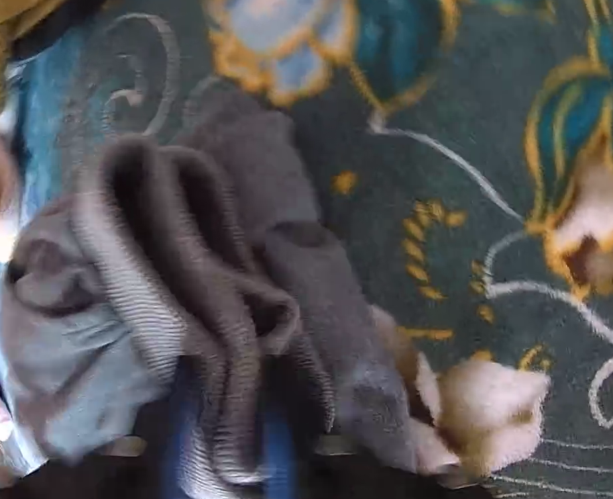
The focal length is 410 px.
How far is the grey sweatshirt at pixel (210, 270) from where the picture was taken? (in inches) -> About 4.2in
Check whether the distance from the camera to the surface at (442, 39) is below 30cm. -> Yes
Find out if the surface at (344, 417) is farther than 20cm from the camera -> No
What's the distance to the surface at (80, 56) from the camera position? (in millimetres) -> About 204mm
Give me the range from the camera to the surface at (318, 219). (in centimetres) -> About 13.9cm
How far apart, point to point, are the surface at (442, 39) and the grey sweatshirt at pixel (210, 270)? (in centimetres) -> About 9.6cm
